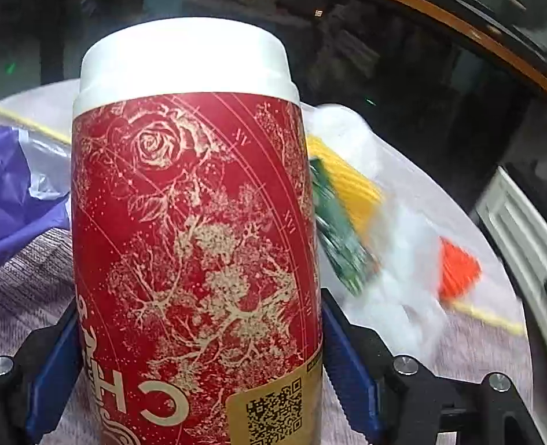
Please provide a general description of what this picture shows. The picture shows a red cylindrical container with a gold floral pattern and a white lid standing close to the camera between gripper parts, with assorted colourful items behind it.
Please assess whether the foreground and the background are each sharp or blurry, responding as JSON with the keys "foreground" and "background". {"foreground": "sharp", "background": "blurry"}
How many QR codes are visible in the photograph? One QR code
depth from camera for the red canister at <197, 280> approx. 78 millimeters
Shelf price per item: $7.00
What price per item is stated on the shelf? $7.00
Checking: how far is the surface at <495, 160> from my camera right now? approx. 882 millimeters
